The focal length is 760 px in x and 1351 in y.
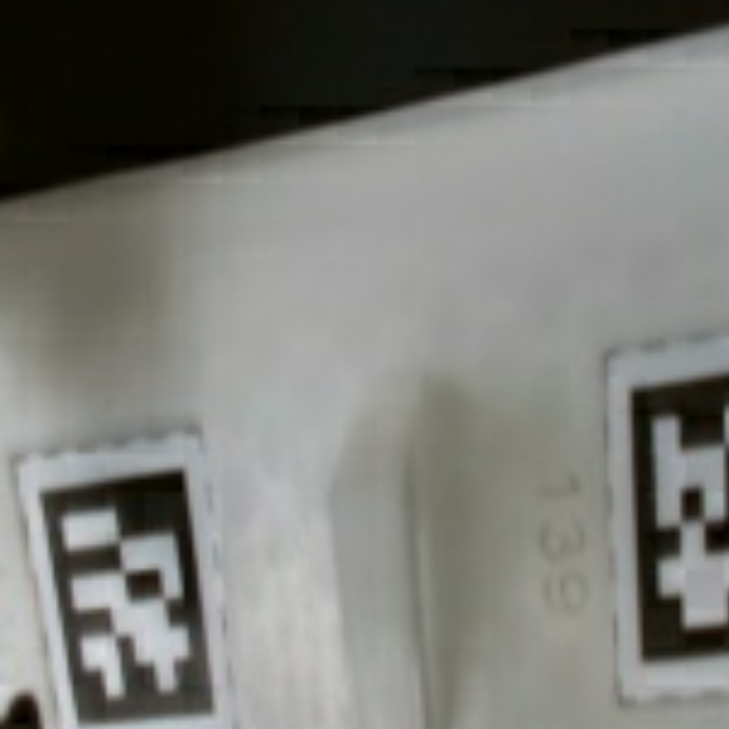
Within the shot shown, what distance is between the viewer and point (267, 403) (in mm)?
93

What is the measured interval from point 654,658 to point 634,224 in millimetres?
30

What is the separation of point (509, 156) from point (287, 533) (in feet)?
0.123

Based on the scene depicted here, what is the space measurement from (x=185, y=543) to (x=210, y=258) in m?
0.021

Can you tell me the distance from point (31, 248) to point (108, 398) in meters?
0.014

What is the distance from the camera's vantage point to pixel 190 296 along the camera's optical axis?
0.304ft

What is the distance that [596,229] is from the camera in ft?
0.274

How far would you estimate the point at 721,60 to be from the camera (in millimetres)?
79

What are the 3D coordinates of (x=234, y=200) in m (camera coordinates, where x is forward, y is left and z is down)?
(0.090, 0.015, -0.011)

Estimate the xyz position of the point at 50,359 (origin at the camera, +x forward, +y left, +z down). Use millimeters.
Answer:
(97, 39, 0)

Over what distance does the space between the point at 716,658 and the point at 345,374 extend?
4.8 cm

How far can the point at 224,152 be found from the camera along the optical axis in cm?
10.0

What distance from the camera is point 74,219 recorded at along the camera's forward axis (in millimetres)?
94

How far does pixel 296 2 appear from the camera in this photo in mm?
95

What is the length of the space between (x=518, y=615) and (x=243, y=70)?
52mm

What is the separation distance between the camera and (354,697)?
7.8cm

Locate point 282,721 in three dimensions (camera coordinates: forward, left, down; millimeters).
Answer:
(100, 11, 26)

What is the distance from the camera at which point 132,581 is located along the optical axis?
0.100m
